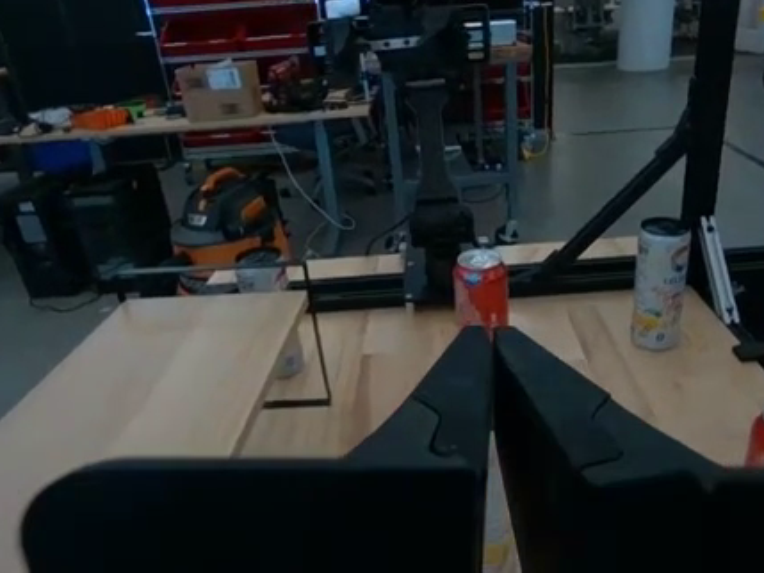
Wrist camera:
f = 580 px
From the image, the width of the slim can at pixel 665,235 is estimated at 2.2 inches.
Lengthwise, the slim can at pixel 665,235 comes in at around 6.4 inches.
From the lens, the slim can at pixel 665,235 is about 25.6 inches away.
